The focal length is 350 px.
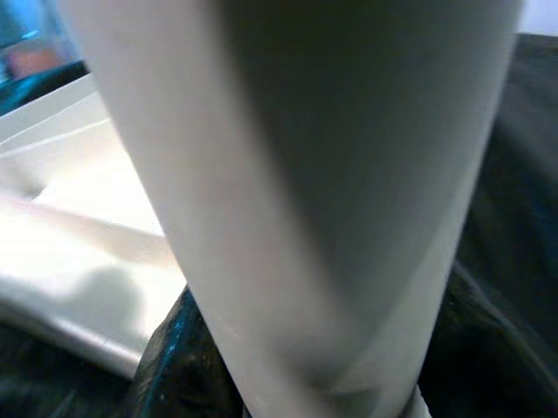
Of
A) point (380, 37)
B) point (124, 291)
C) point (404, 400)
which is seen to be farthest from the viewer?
point (124, 291)

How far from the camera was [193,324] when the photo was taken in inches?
2.42

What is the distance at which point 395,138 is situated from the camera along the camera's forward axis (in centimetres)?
4.9

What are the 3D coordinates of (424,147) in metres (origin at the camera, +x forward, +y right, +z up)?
(0.054, 0.022, 0.009)

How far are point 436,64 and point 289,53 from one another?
0.023 metres

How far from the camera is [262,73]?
4.3 cm

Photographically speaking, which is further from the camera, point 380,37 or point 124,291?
point 124,291

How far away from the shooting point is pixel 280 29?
4.0 centimetres

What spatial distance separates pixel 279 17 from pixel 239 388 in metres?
0.059

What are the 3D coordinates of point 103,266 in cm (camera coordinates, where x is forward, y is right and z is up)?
(22.5, -11.3, -4.0)

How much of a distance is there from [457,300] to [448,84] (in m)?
0.039

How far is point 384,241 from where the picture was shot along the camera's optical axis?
5.6 centimetres

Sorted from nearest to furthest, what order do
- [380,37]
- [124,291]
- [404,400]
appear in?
1. [380,37]
2. [404,400]
3. [124,291]

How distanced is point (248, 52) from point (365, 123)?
0.017 metres

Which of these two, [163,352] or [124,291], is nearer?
[163,352]

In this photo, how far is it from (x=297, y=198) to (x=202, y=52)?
0.023m

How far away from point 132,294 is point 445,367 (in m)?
0.191

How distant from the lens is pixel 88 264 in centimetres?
22.7

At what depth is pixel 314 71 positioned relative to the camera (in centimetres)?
4.2

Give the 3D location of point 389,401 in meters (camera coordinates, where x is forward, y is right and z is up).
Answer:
(0.060, 0.019, -0.034)

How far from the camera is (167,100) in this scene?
0.049m

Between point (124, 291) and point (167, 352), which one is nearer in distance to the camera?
point (167, 352)

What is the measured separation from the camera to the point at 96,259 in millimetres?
229
